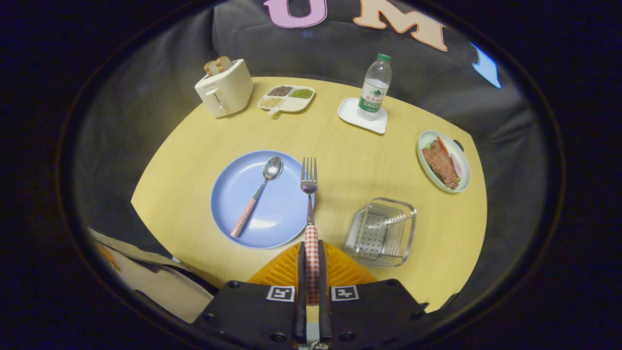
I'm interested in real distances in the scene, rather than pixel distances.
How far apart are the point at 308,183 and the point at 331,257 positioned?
110mm

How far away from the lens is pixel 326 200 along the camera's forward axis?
30.0 centimetres

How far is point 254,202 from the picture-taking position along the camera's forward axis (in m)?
0.284

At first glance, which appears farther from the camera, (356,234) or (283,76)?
(283,76)

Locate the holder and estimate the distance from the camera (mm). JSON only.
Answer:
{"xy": [383, 233], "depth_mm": 266}

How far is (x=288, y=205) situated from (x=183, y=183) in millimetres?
313

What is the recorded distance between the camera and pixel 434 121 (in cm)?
40.1

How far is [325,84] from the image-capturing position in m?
0.467

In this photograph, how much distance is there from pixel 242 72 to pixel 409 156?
1.855 ft

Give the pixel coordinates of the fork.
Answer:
[309, 204]

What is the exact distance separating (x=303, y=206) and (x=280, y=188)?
0.206 ft

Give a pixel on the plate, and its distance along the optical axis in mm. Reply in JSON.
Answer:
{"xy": [233, 194], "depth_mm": 298}

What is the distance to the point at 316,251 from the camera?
0.409 ft

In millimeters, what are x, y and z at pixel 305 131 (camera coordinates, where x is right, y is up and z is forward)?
(-22, 140, 371)

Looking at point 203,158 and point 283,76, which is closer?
point 203,158

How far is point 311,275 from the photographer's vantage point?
0.326 feet

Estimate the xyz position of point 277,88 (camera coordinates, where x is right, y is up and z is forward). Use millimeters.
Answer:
(-124, 355, 434)

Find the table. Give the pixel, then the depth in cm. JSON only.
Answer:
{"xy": [350, 160], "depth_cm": 33.4}

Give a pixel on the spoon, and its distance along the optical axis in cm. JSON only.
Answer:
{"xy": [257, 194], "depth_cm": 29.2}

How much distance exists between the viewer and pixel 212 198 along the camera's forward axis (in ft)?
0.891

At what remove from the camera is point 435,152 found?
0.307m
